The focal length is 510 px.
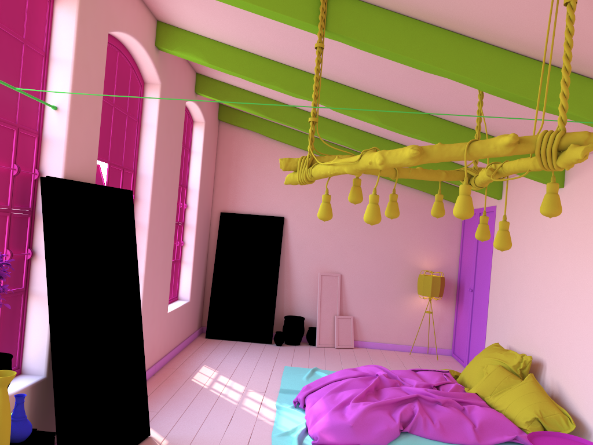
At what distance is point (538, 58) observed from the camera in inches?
136

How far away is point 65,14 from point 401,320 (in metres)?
7.14

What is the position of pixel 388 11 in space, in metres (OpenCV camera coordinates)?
(0.63, -1.48, 3.51)

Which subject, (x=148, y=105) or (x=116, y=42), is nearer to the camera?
(x=116, y=42)

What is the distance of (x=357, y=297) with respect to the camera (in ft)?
30.1

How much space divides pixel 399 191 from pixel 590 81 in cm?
572

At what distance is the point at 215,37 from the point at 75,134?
7.07ft

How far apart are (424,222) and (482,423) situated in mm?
4828

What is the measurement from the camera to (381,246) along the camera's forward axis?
9158mm

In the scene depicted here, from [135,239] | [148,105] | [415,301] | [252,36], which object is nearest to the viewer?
[135,239]

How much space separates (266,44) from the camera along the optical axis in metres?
5.14

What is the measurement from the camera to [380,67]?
4637 mm

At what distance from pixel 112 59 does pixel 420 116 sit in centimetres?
321

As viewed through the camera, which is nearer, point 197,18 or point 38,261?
point 38,261

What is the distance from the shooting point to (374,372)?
5.92 metres

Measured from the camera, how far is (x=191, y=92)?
23.8ft

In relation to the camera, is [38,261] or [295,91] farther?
[295,91]

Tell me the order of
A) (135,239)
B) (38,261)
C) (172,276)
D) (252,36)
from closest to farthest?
(38,261)
(135,239)
(252,36)
(172,276)

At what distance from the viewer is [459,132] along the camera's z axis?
5.47 meters

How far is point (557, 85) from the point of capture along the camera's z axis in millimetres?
3460

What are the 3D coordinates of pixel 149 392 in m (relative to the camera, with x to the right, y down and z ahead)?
(-1.66, 1.86, 5.81)

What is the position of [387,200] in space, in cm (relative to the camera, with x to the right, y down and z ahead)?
(163, -49, 916)

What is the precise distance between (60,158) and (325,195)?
6.77 ft
